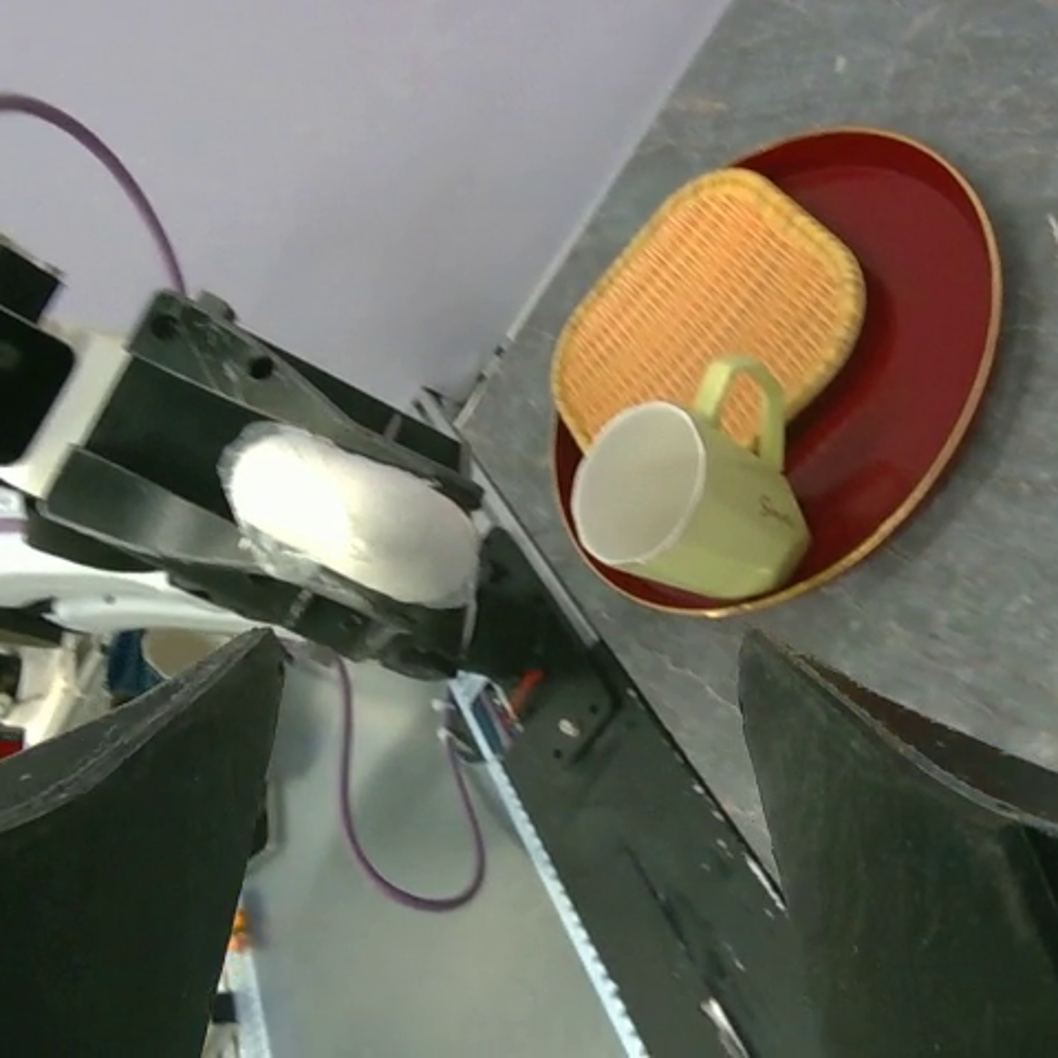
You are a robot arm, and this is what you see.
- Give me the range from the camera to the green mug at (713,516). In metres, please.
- I'd say 0.393 metres.
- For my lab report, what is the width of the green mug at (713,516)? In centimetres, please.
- I'd put it at 11.1 centimetres.
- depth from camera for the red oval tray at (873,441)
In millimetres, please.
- It's about 453 millimetres away.
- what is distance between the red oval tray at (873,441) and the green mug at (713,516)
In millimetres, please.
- About 123 millimetres apart.
